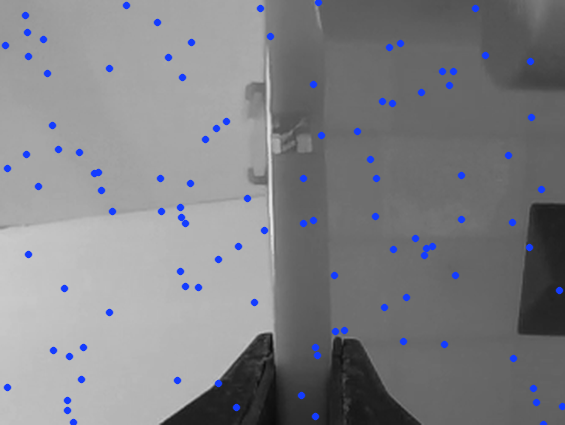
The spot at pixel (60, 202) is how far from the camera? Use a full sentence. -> From the viewpoint of this photo, the spot at pixel (60, 202) is 0.777 meters away.
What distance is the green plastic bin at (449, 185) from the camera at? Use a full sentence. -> The estimated depth of the green plastic bin at (449, 185) from the camera is 0.206 meters.
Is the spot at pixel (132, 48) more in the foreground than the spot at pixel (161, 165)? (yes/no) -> yes
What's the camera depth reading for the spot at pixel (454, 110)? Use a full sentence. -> The spot at pixel (454, 110) lies at roughly 0.206 meters from the camera.
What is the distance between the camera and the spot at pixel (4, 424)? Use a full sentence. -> Seen from the camera, the spot at pixel (4, 424) lies at a depth of 0.700 meters.
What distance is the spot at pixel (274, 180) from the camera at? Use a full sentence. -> From the viewpoint of this photo, the spot at pixel (274, 180) is 0.119 meters away.
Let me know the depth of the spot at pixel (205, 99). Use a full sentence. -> The depth at the spot at pixel (205, 99) is 0.637 meters.
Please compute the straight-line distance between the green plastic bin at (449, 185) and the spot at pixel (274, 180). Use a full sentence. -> distance from the green plastic bin at (449, 185) to the spot at pixel (274, 180) is roughly 0.102 meters
